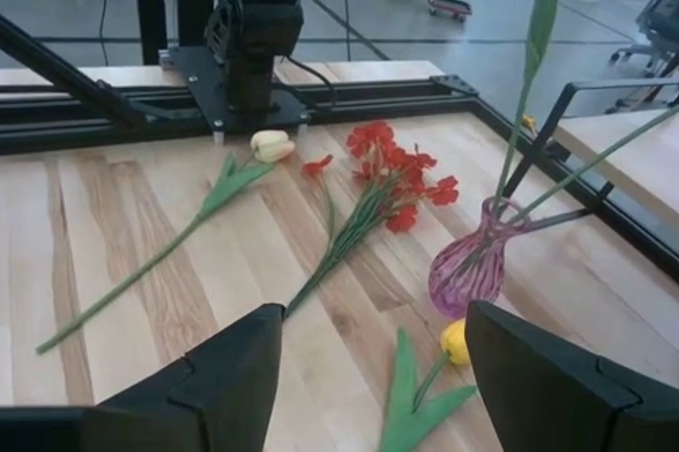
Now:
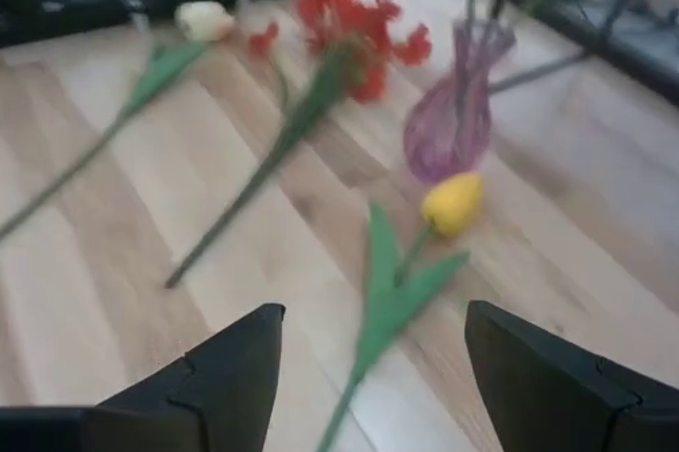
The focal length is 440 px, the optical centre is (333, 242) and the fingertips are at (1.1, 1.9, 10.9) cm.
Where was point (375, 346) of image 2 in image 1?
out of view
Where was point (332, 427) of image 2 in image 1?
out of view
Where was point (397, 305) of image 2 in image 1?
[413, 424]
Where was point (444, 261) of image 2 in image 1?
[456, 389]
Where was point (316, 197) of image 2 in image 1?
[351, 315]
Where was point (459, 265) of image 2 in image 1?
[468, 395]
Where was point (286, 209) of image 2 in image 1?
[325, 323]
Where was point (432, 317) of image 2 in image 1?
[441, 440]
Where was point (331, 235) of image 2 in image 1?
[362, 352]
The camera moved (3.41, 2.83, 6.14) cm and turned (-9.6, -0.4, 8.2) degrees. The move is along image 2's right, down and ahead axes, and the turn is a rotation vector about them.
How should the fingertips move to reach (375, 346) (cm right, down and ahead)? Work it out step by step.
Same point in image 1: out of view, so can't triangulate
Depth ≈ 24.5 cm
Right of the camera = (x − centre x) × depth / focal length = (375 − 333) × 24.5 / 440 = 2.3 cm
Down from the camera = (y − centre y) × depth / focal length = (346 − 242) × 24.5 / 440 = 5.8 cm
Offset = (right, down, depth) − fingertips = (2.3, 5.8, 24.5) − (1.1, 1.9, 10.9) = (1.2, 3.9, 13.6) cm
Between the fingers? no
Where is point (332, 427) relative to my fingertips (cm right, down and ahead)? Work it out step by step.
Same point in image 1: out of view, so can't triangulate
Depth ≈ 22.3 cm
Right of the camera = (x − centre x) × depth / focal length = (332 − 333) × 22.3 / 440 = -0.1 cm
Down from the camera = (y − centre y) × depth / focal length = (427 − 242) × 22.3 / 440 = 9.4 cm
Offset = (right, down, depth) − fingertips = (-0.1, 9.4, 22.3) − (1.1, 1.9, 10.9) = (-1.2, 7.5, 11.4) cm
Between the fingers? no
